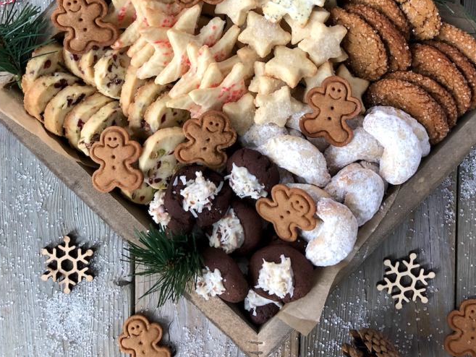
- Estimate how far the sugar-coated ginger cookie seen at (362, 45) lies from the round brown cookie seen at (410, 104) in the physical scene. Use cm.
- around 5.9 cm
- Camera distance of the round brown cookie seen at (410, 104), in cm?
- around 61.3 cm
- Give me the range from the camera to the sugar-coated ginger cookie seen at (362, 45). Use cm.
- around 61.6 cm
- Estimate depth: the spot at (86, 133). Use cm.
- around 60.9 cm
